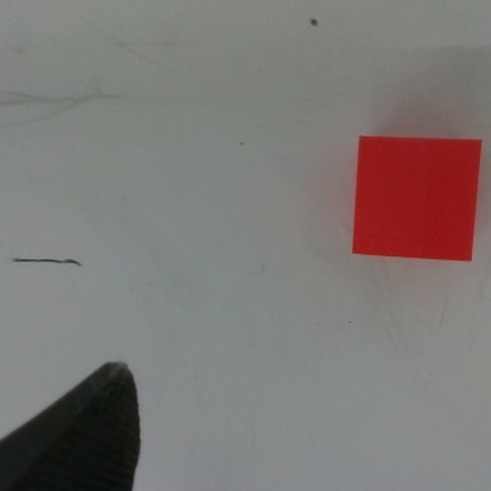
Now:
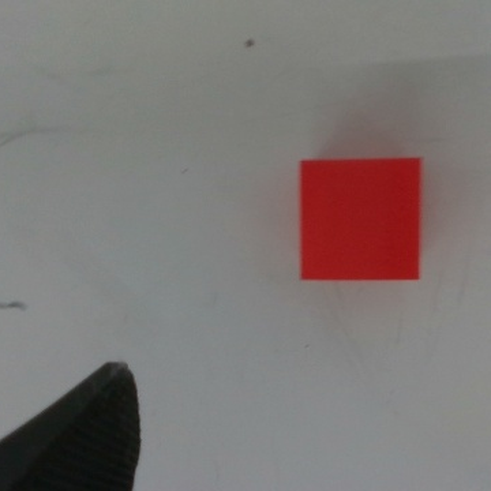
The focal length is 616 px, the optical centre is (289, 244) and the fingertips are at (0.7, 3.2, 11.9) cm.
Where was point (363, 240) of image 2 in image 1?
[418, 218]
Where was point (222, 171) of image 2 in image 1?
[279, 145]
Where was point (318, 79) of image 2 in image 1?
[380, 60]
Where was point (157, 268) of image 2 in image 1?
[209, 235]
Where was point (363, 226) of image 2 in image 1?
[419, 203]
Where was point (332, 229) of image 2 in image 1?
[387, 205]
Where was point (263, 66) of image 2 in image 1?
[326, 45]
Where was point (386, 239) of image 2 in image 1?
[441, 218]
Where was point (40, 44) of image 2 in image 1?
[111, 13]
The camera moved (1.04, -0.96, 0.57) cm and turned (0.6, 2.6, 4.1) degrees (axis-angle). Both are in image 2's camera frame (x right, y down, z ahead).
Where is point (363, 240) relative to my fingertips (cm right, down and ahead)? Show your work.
In image 1: (418, 218)
Lens distortion: small
Without the rotation = (418, 218) rotated by (-0.6, -2.6, -4.1) degrees = (387, 217)
Parallax in x = 387 - 363 = 24 px
Pixels from centre = 387 - 289 = 98 px
Depth = (focal length * move right - pixels from centre * move ahead) / parallax = (616 * 1.04 - 98 * 0.57) / 24 = (640.64 - 55.86) / 24 = 584.78 / 24 = 24.4 cm
Right of the camera = (x - centre x) * depth / focal length = (363 - 289) * 24.4 / 616 = 2.9 cm
Down from the camera = (y - centre y) * depth / focal length = (240 - 244) * 24.4 / 616 = -0.2 cm
From the fingertips = (right, down, depth) - fingertips = (2.9, -0.2, 24.4) - (0.7, 3.2, 11.9) = (2.2, -3.4, 12.5) cm
Between the fingers? no
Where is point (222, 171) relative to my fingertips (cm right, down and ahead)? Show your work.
In image 1: (279, 145)
Lens distortion: small
Without the rotation = (279, 145) rotated by (-0.6, -2.6, -4.1) degrees = (244, 153)
Parallax in x = 244 - 222 = 22 px
Pixels from centre = 244 - 289 = -45 px
Depth = (focal length * move right - pixels from centre * move ahead) / parallax = (616 * 1.04 - (-45) * 0.57) / 22 = (640.64 - (-25.65)) / 22 = 666.29 / 22 = 30.3 cm
Right of the camera = (x - centre x) * depth / focal length = (222 - 289) * 30.3 / 616 = -3.3 cm
Down from the camera = (y - centre y) * depth / focal length = (171 - 244) * 30.3 / 616 = -3.6 cm
From the fingertips = (right, down, depth) - fingertips = (-3.3, -3.6, 30.3) - (0.7, 3.2, 11.9) = (-4.0, -6.8, 18.4) cm
Between the fingers? no
